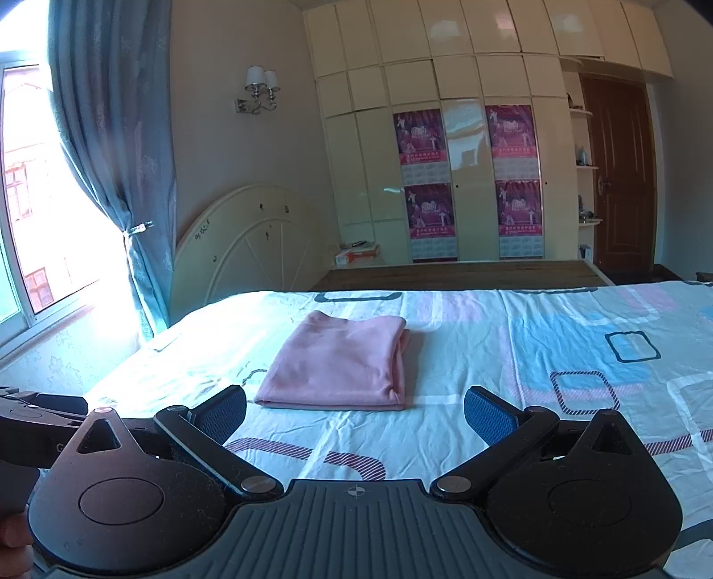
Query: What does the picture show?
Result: A robot gripper faces a bed with a folded pink cloth lying on its patterned sheet.
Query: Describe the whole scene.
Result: A black gripper is held over a bed covered with a light patterned sheet, on which a folded pink cloth lies. Behind the bed are a cream headboard and tall glossy cream cabinets with pink posters on them. A window with a blue curtain is on the left, and a brown door is at the back right.
Query: depth from camera for pixel (x=369, y=179)
Say it as you would aloud.
Result: one hundred five inches
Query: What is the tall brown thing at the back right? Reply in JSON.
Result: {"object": "door"}
Query: Depth comparison between the sheet near (x=578, y=356) and the cream headboard near (x=241, y=249): which is farther?
Result: the cream headboard
